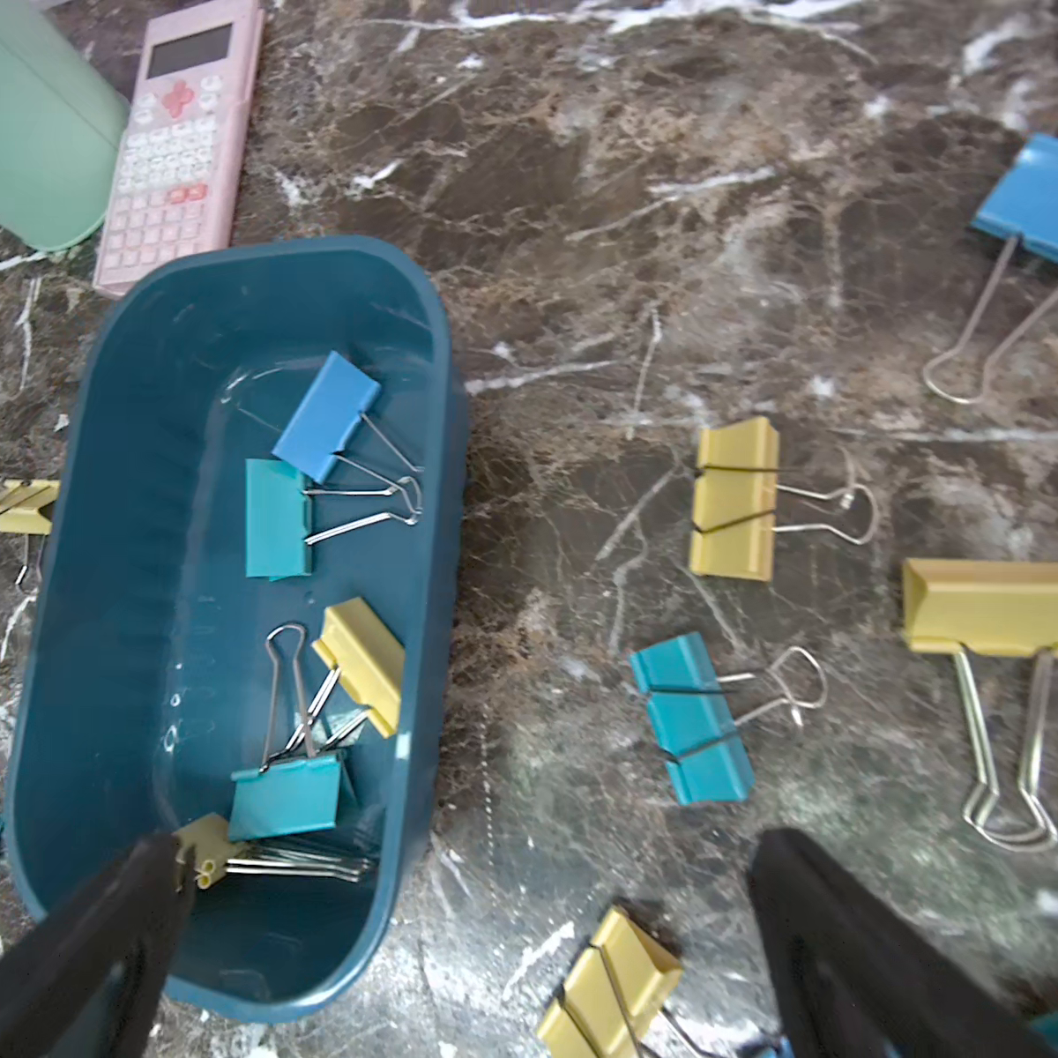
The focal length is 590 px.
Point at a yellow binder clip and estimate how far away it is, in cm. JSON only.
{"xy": [1045, 611], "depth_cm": 17.4}
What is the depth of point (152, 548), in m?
0.279
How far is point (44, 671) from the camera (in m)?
0.238
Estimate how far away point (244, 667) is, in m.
0.276
